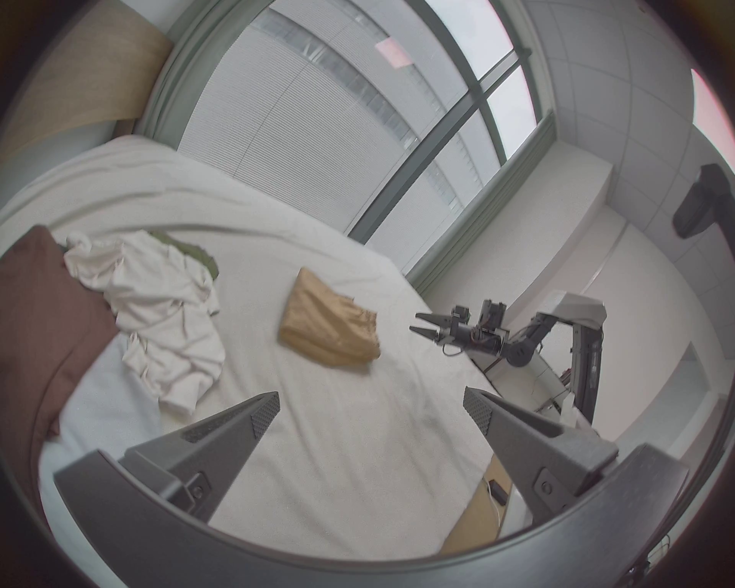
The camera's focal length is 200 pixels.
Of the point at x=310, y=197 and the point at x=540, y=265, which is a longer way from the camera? point at x=540, y=265
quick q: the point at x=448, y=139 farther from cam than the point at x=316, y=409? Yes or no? Yes.
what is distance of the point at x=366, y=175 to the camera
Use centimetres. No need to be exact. 128
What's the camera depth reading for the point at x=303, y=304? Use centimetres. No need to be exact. 42
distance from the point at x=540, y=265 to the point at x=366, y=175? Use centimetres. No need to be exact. 179
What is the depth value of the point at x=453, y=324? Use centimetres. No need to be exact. 40
